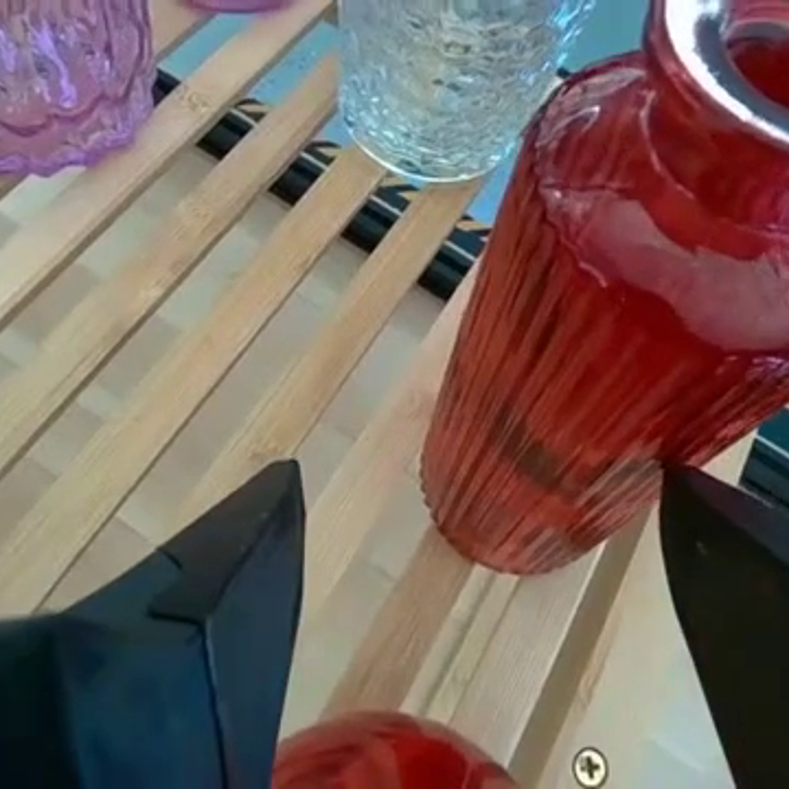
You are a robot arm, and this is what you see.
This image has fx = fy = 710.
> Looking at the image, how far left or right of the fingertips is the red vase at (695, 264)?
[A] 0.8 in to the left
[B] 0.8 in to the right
[B]
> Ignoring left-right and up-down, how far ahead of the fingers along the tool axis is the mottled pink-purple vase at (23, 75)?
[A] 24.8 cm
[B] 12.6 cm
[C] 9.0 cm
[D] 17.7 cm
[C]
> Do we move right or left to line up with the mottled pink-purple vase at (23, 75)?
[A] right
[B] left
[B]
